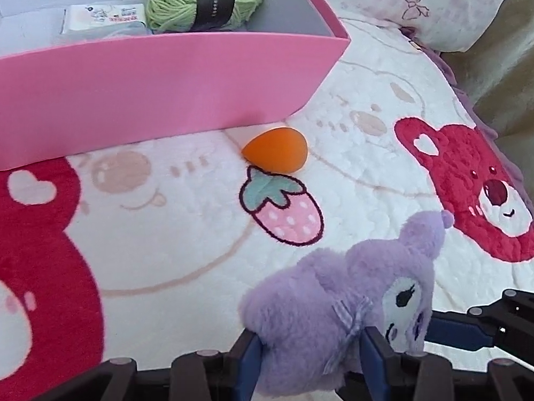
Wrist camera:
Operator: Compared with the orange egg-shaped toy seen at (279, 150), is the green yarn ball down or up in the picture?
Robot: Up
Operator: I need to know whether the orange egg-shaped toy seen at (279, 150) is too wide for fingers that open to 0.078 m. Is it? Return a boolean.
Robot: False
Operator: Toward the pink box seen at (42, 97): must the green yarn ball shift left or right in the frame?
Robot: Left
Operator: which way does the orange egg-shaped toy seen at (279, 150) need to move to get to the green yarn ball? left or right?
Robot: Left
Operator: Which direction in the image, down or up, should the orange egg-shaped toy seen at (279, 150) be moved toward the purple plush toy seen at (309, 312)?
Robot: Down
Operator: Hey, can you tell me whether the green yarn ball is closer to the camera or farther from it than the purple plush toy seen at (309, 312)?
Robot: Farther
